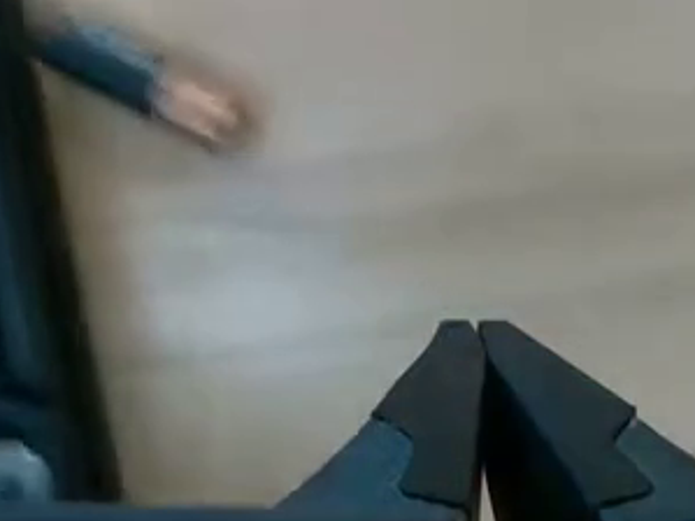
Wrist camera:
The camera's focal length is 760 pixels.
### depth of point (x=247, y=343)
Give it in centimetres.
18.2cm

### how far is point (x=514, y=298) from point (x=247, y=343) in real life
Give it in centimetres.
6.4cm

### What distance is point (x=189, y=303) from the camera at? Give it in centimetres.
18.5cm

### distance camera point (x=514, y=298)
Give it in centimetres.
16.3cm

